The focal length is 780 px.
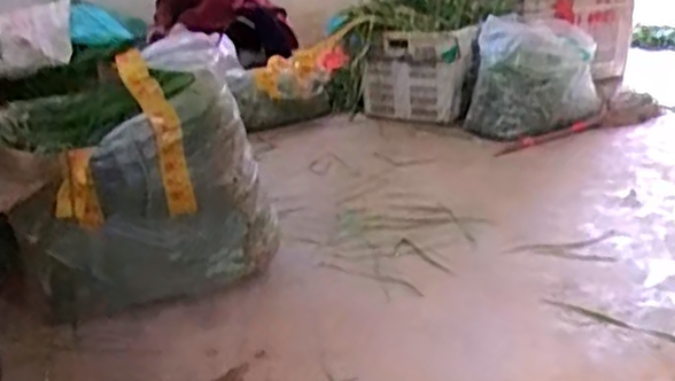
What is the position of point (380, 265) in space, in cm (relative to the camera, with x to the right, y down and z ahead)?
(11.0, 19.2, 198.8)

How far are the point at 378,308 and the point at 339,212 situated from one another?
59.9 centimetres

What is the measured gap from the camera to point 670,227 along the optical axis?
6.847ft

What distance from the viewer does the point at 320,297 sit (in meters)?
1.804

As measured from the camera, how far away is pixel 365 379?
145.6 cm

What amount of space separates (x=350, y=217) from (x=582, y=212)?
0.659 metres

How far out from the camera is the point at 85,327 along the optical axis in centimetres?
178.2

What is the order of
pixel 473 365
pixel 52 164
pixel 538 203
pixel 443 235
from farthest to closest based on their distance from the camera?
pixel 538 203 > pixel 443 235 > pixel 52 164 > pixel 473 365

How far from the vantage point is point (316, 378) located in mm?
1474

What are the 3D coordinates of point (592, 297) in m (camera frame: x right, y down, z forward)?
(0.566, 0.238, 1.732)

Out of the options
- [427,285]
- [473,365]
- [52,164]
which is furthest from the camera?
[427,285]

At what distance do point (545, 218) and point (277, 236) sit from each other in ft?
2.526

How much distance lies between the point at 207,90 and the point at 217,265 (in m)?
0.406

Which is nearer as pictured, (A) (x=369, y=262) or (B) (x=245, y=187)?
(B) (x=245, y=187)

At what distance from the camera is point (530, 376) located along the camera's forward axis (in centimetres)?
144.8

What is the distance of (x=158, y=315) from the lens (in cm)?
171.6

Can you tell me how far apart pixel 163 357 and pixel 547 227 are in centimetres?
111.2

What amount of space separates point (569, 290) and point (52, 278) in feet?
3.807

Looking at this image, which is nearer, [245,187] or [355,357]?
[355,357]

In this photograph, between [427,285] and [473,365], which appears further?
[427,285]

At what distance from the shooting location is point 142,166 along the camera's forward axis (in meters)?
1.669

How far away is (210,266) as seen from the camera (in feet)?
5.893

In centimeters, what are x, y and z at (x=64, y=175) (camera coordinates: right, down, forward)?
(-58.4, -3.3, 165.7)
